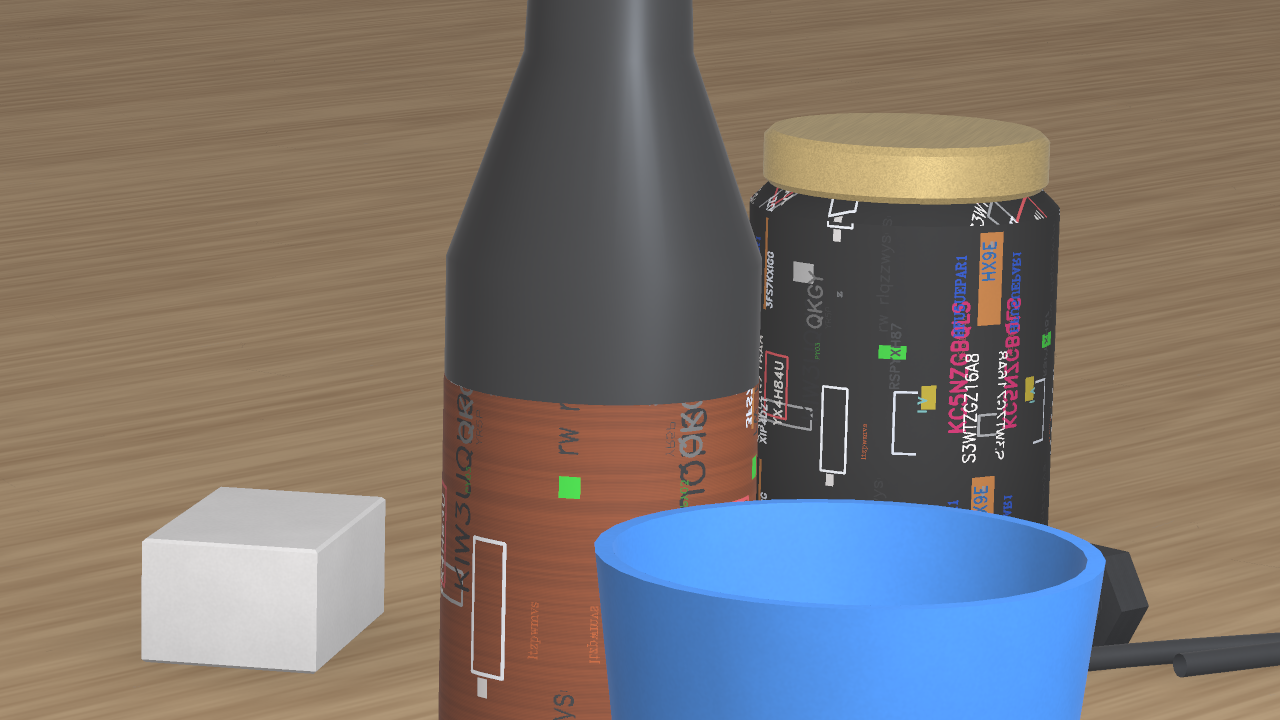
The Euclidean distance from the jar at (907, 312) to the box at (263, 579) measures 0.21 meters.
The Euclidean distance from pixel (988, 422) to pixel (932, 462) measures 0.02 meters.
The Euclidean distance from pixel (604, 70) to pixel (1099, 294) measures 0.87 meters.
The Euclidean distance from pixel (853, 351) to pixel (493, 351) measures 0.38 meters.
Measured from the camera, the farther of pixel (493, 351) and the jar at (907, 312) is the jar at (907, 312).
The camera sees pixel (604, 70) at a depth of 0.89 meters.
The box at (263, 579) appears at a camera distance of 1.15 meters.
